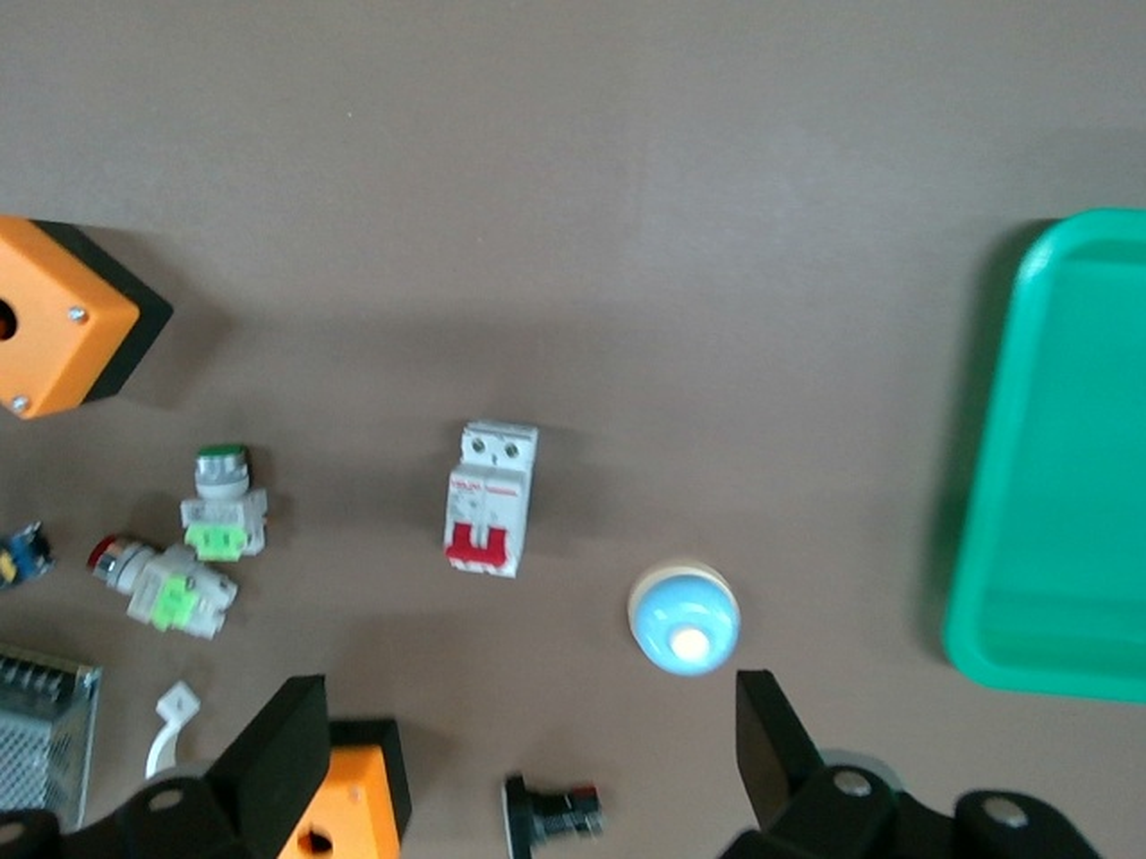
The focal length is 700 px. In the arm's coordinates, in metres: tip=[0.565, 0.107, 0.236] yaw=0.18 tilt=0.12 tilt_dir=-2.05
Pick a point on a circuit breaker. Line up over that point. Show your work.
Circuit breaker: pixel (487, 510)
Where the gripper would land: (584, 447)
Gap right in the picture ~ -0.046 m
Gap up in the picture ~ -0.018 m
Picture right, in the arm's axes = (cos(yaw), sin(yaw)) = (cos(0.18), sin(0.18)) = (0.984, 0.179)
Picture up, in the arm's axes = (-sin(yaw), cos(yaw)) = (-0.179, 0.984)
Move = gap right * picture right + gap up * picture up = -0.046 * (0.984, 0.179) + (-0.018) * (-0.179, 0.984) = (-0.042, -0.026) m
Goal = tip + move = (0.565, 0.107) + (-0.042, -0.026) = (0.523, 0.081) m
Length of the move = sqrt((-0.042)**2 + (-0.026)**2) = 0.049 m
Lined up already (within 0.02 m)? 0.049 >= 0.02, so no
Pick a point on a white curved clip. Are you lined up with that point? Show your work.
White curved clip: pixel (176, 707)
Where the gripper would land: (584, 447)
Gap right in the picture ~ -0.266 m
Gap up in the picture ~ -0.173 m
Picture right, in the arm's axes = (cos(yaw), sin(yaw)) = (cos(0.18), sin(0.18)) = (0.984, 0.179)
Picture up, in the arm's axes = (-sin(yaw), cos(yaw)) = (-0.179, 0.984)
Move = gap right * picture right + gap up * picture up = -0.266 * (0.984, 0.179) + (-0.173) * (-0.179, 0.984) = (-0.231, -0.218) m
Goal = tip + move = (0.565, 0.107) + (-0.231, -0.218) = (0.334, -0.111) m
Length of the move = sqrt((-0.231)**2 + (-0.218)**2) = 0.318 m
Lined up (within 0.02 m)? 0.318 >= 0.02, so no
